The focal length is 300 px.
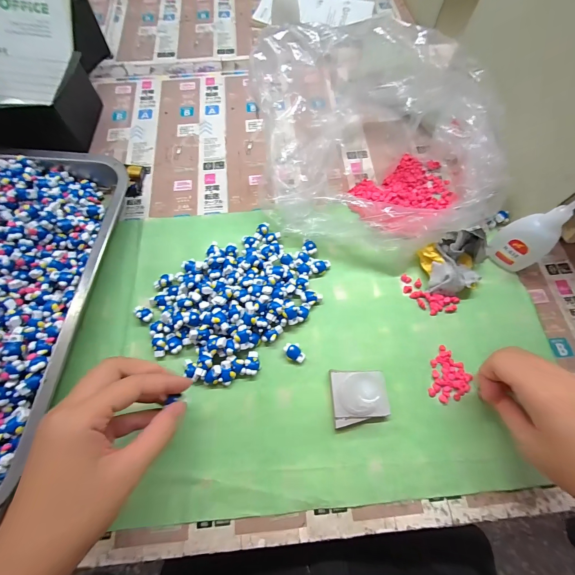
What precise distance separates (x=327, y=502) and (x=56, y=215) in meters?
0.372

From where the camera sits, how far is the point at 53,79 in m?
0.356

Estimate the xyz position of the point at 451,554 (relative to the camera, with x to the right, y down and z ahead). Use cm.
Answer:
(16.4, 26.9, 29.8)

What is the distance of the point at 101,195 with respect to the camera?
0.362m

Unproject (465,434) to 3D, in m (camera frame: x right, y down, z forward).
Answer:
(0.158, 0.131, 0.264)

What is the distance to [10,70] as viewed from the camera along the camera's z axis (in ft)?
1.189

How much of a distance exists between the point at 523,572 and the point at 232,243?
110.9cm

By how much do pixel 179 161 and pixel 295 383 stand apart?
0.318 metres

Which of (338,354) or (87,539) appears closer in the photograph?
(87,539)

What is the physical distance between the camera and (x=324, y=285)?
32.2 cm

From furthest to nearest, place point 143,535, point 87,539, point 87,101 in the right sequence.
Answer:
point 87,101
point 143,535
point 87,539

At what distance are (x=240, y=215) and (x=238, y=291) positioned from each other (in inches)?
4.45

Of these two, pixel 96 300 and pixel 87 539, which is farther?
pixel 96 300

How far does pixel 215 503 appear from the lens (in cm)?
24.0

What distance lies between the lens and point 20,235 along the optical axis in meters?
0.293

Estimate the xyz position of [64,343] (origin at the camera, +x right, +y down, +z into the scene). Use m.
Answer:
(-0.192, 0.048, 0.255)

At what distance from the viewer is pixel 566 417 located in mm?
190

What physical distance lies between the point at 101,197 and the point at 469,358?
17.63 inches

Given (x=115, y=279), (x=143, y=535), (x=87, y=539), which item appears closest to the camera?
(x=87, y=539)

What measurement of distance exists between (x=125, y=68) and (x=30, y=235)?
33.1 cm

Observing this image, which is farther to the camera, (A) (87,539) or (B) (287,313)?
(B) (287,313)

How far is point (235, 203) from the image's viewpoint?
0.364 meters

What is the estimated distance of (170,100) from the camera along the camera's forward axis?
1.433ft
